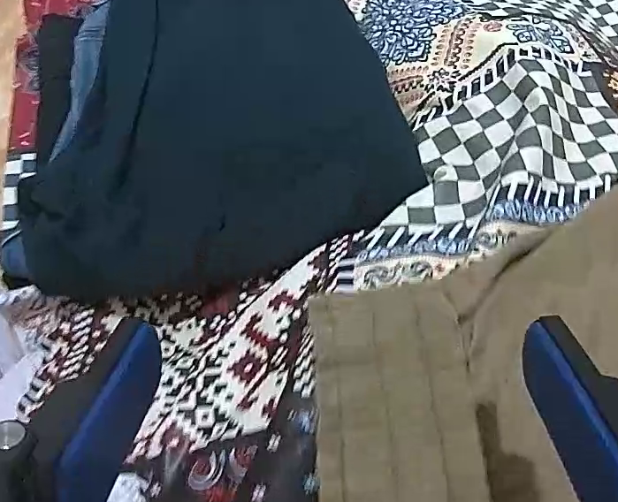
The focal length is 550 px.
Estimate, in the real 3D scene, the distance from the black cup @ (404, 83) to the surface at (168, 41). This photo doesn't show any black cup.
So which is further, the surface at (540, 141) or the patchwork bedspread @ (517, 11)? The patchwork bedspread @ (517, 11) is farther.
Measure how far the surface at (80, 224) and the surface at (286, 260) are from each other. Roughly 12.2 centimeters in a straight line.
